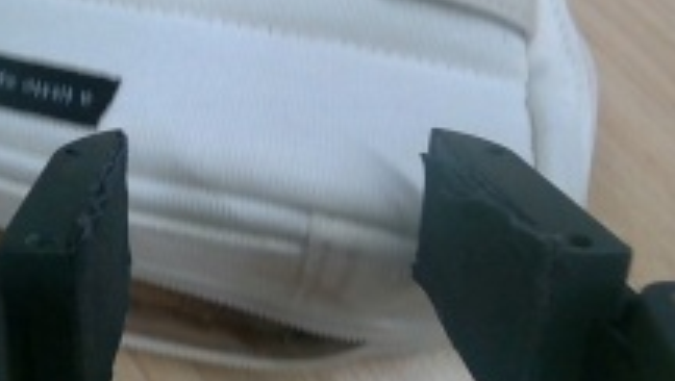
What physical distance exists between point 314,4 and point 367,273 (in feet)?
0.215

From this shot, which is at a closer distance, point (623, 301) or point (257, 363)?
point (623, 301)

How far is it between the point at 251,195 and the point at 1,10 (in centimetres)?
6.9

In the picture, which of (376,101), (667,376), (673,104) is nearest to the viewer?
(667,376)

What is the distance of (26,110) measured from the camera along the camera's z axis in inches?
4.05

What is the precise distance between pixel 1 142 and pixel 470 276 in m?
0.073

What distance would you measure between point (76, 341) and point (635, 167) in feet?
0.523

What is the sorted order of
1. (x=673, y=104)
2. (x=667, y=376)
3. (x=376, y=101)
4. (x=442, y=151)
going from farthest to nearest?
1. (x=673, y=104)
2. (x=376, y=101)
3. (x=442, y=151)
4. (x=667, y=376)

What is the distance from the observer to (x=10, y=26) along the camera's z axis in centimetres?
13.0

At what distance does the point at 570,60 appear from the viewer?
0.504ft

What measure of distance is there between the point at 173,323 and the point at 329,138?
0.056 meters

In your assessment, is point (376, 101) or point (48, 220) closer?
point (48, 220)

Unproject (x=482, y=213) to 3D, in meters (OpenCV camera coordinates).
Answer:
(0.017, 0.003, 0.086)

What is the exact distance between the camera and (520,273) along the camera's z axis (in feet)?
0.264

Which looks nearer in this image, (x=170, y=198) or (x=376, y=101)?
(x=170, y=198)

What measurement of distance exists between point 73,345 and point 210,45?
0.272 feet

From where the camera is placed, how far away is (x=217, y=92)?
12.9 centimetres

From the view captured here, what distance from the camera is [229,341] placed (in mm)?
146

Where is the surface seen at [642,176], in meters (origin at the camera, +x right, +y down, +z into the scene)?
(0.076, -0.004, 0.188)

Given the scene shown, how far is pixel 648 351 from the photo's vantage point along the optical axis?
7.2cm

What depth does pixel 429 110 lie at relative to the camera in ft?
0.443

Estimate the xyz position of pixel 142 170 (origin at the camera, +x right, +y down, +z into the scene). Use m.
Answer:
(-0.030, -0.003, 0.100)

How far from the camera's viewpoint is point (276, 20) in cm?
14.4
